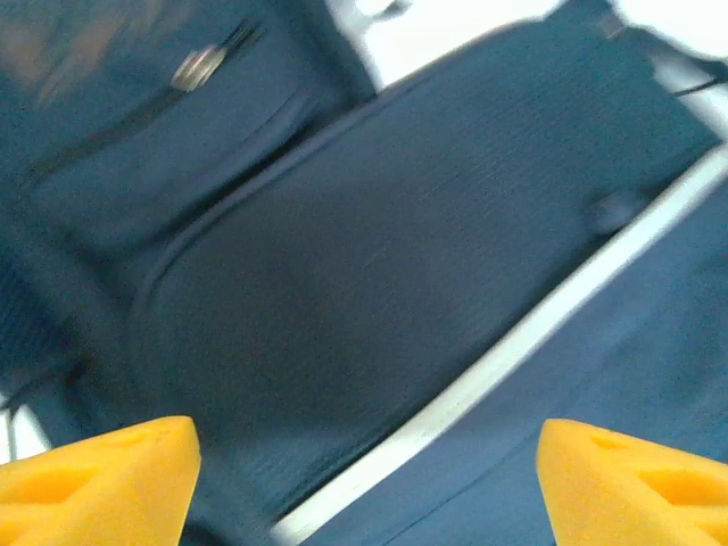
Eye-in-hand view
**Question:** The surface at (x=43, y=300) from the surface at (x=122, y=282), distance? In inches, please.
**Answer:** 1.4 inches

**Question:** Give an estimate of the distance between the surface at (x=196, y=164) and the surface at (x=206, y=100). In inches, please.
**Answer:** 1.0 inches

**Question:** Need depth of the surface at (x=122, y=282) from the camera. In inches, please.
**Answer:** 6.5 inches

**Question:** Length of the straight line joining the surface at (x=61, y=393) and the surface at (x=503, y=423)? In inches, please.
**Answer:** 6.5 inches

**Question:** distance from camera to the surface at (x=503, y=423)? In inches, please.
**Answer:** 5.9 inches

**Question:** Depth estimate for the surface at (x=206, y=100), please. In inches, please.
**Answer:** 6.8 inches

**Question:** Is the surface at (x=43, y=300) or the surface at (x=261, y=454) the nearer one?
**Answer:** the surface at (x=261, y=454)

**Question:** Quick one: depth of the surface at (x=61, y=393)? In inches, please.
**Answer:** 6.9 inches

